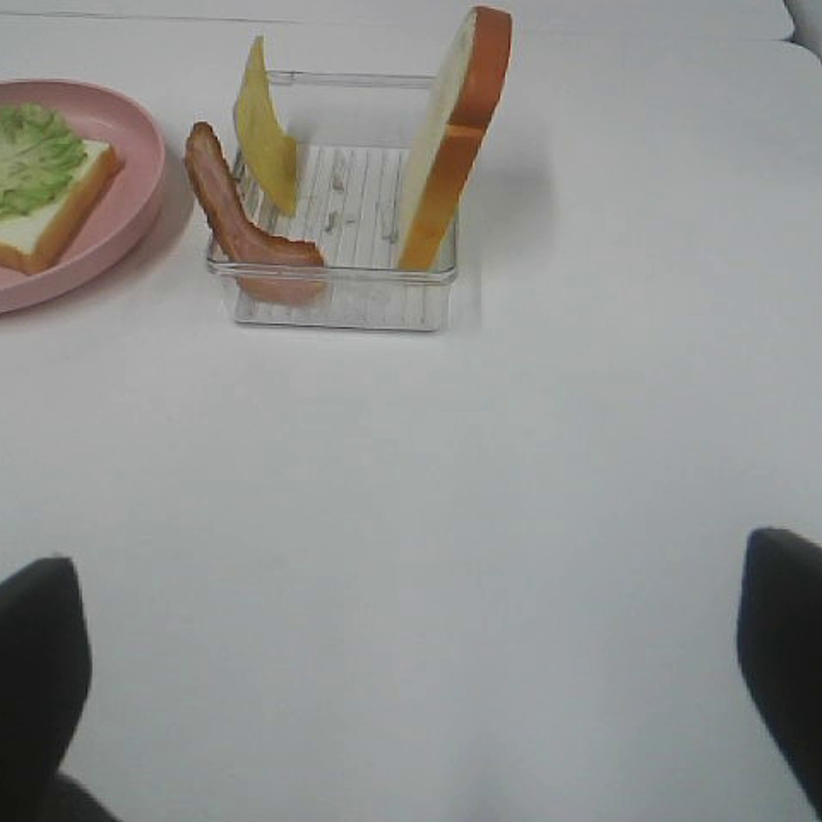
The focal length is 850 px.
The gripper's remaining advance to be level with the bread at (470, 81) is 34 centimeters.
Taken left-right from the claw, the bread at (470, 81) is located 4 centimeters right.
